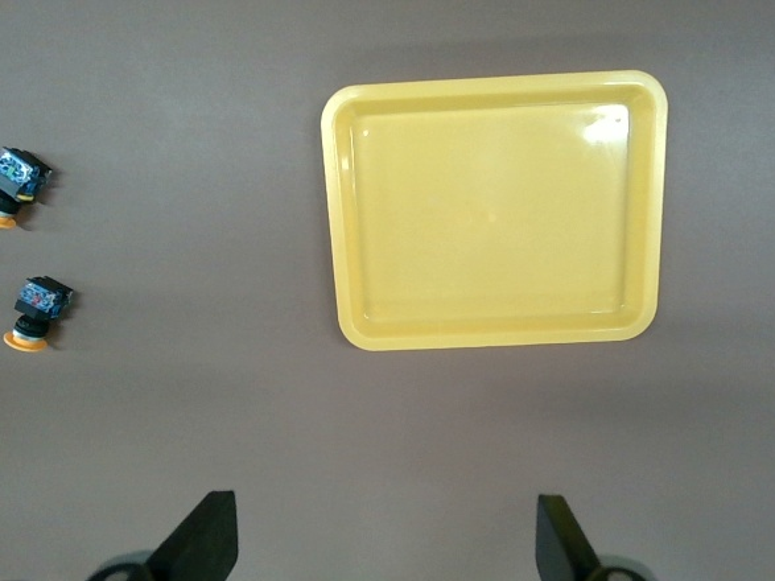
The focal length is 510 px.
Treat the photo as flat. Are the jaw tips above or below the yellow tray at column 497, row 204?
Below
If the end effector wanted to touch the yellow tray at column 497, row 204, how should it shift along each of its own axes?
Right 8.9 cm; up 13.6 cm; forward 38.8 cm
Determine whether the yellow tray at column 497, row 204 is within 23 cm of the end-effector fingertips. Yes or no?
No
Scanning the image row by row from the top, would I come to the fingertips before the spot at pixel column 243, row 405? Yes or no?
No
